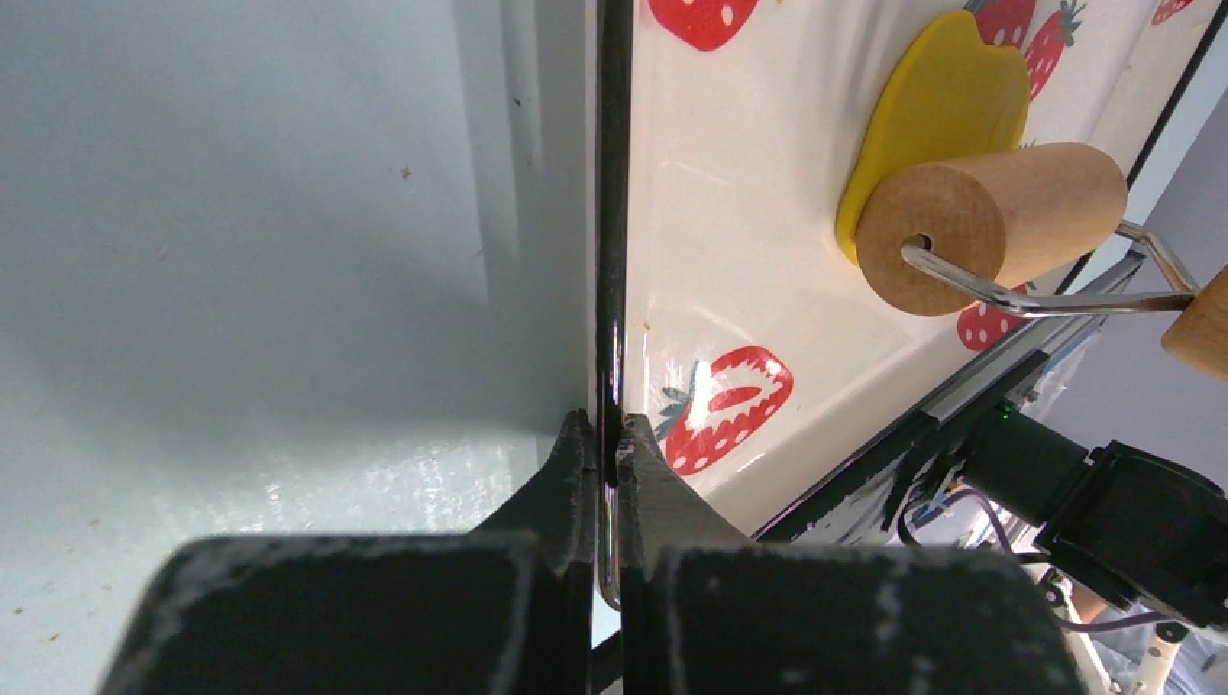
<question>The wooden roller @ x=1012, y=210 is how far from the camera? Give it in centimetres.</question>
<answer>15 cm.</answer>
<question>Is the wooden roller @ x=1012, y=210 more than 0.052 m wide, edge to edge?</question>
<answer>no</answer>
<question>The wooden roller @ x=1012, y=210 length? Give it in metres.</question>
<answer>Looks like 0.08 m.</answer>
